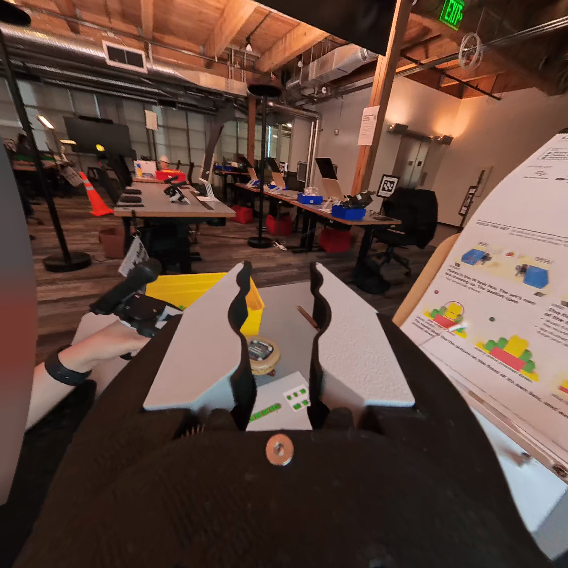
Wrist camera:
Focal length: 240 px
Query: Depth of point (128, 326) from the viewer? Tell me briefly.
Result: Measured from the camera, point (128, 326) is 40 cm away.
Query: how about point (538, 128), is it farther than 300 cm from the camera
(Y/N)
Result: Y
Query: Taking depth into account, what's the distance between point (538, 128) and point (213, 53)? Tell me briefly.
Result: The distance separating point (538, 128) and point (213, 53) is roughly 688 cm.
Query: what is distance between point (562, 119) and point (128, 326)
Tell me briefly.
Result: From point (562, 119) to point (128, 326) it is 778 cm.
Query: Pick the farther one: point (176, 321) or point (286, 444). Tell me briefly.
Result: Between point (286, 444) and point (176, 321), the one that lies farther from the camera is point (176, 321).
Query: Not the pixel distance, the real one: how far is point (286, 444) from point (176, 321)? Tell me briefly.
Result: From point (286, 444) to point (176, 321) it is 6 cm.
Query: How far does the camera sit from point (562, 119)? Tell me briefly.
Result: Point (562, 119) has a depth from the camera of 462 cm.
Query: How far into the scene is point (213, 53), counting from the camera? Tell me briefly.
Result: Measured from the camera, point (213, 53) is 494 cm away.
